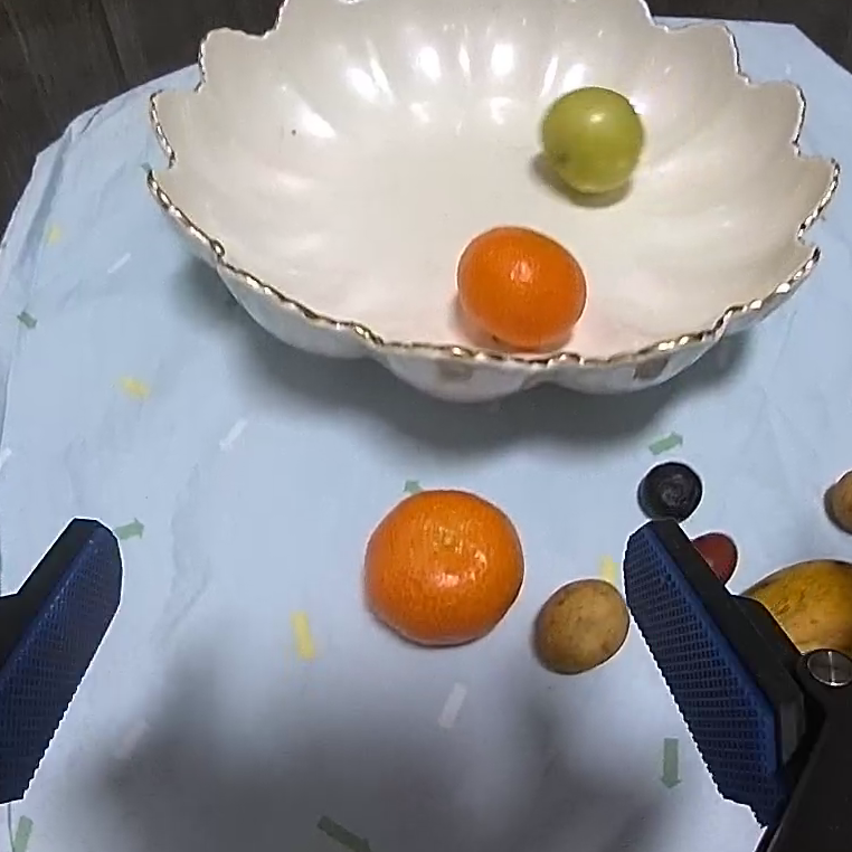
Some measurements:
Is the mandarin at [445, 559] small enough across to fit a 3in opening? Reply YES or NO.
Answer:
YES
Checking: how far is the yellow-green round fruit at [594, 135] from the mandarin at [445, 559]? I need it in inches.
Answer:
7.9in
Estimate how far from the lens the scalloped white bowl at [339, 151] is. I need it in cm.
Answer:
33.6cm
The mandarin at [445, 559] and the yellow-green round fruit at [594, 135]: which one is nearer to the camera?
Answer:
The mandarin
